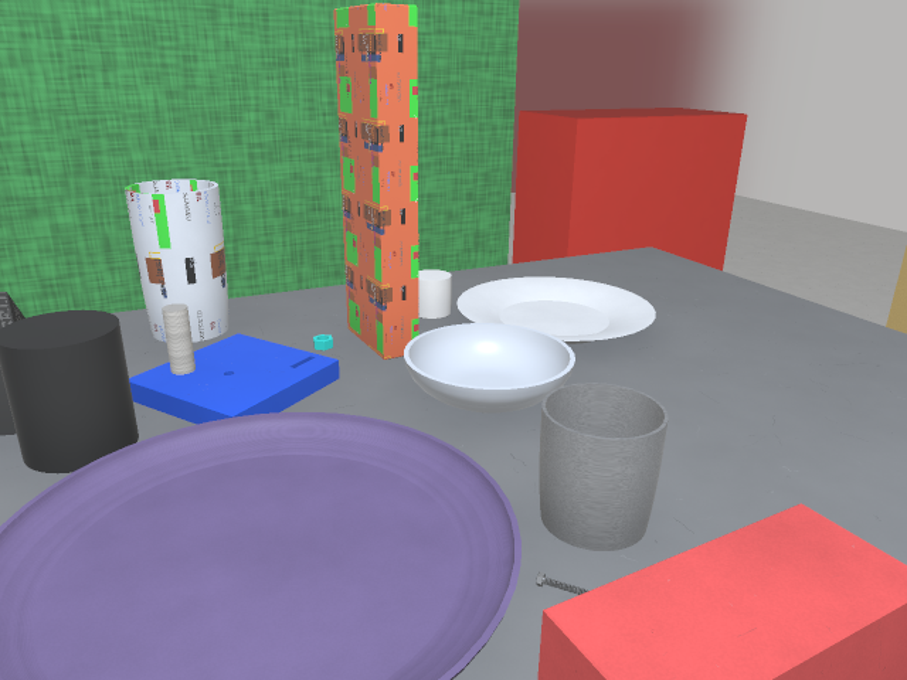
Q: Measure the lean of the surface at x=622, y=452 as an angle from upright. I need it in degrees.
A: 0
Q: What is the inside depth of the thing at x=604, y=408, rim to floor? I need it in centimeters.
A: 5.0
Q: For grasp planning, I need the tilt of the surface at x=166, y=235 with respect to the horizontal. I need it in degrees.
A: 89
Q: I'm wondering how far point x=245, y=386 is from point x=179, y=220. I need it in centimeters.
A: 13.8
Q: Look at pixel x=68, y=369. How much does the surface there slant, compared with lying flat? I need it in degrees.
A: 90
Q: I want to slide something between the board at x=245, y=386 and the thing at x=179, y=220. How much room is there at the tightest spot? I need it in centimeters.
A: 3.4
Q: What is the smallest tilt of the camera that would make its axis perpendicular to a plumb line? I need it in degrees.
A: 22
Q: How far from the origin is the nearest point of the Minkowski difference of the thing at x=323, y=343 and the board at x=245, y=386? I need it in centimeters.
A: 2.9
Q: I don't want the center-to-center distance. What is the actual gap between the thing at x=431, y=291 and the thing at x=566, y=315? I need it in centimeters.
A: 0.7
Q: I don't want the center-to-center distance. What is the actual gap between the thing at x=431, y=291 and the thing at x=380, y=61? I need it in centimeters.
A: 3.2
